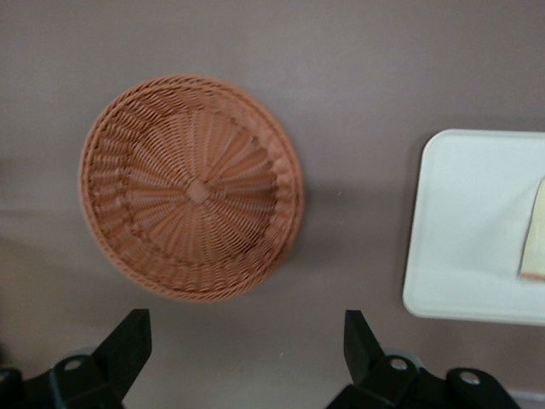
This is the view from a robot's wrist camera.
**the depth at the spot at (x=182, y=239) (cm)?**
About 47.8 cm.

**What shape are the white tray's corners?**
The tray's visible corners are rounded.

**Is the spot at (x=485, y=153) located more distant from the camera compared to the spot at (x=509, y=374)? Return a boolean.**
False

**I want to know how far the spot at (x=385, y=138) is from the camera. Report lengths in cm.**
About 43.6 cm.

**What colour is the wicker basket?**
Reddish-brown

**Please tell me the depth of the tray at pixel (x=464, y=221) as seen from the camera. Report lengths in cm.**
About 45.1 cm.

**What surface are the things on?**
They are on a smooth, plain grey surface.

